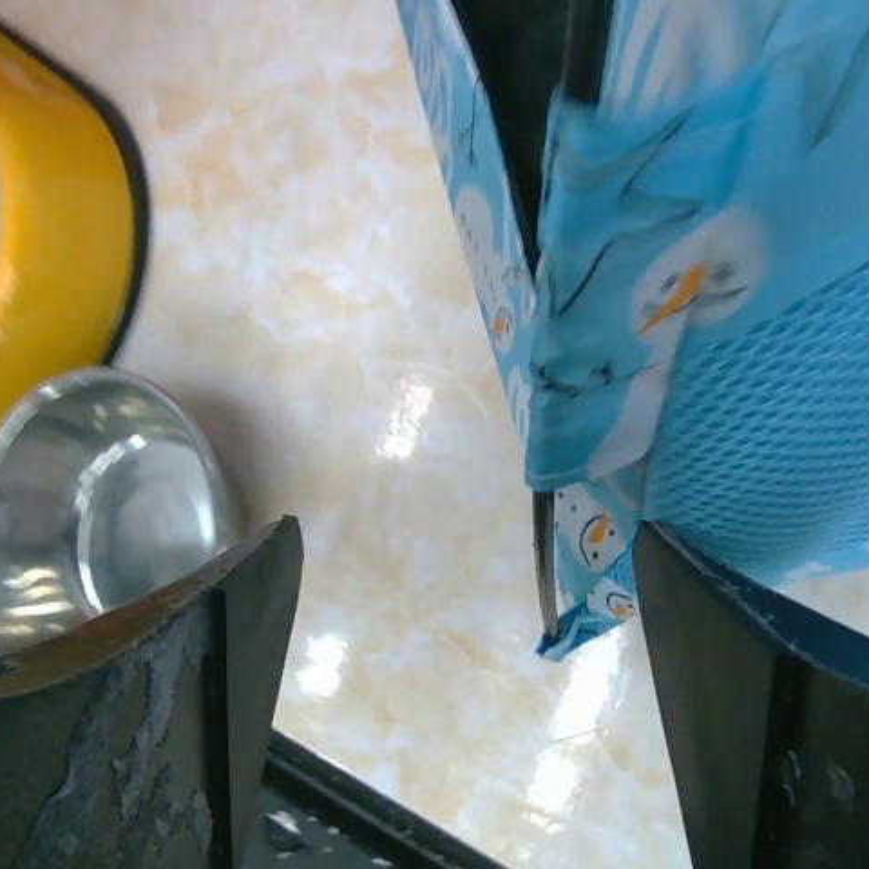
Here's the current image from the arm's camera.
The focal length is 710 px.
<question>If one sentence says the yellow plastic feeder tray located at (49,312) is not left of centre and another says the yellow plastic feeder tray located at (49,312) is not right of centre, which sentence is correct, the second or the first?</question>
<answer>the second</answer>
<question>Would you be wrong to say the round stainless-steel bowl located at (98,502) is in neither the centre nor the right of the picture?</question>
<answer>no</answer>
